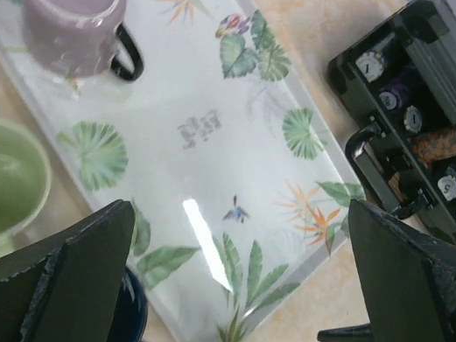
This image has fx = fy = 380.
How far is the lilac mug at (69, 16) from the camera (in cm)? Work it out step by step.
Physical size: about 8.1 cm
Endpoints: (24, 16), (123, 16)
Size in the image = 123 - 24 = 99 px
Depth = focal length * physical size / size in the image = 380 * 8.1 / 99 = 31.1 cm
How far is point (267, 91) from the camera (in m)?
0.49
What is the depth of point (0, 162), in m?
0.33
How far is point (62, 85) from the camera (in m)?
0.38
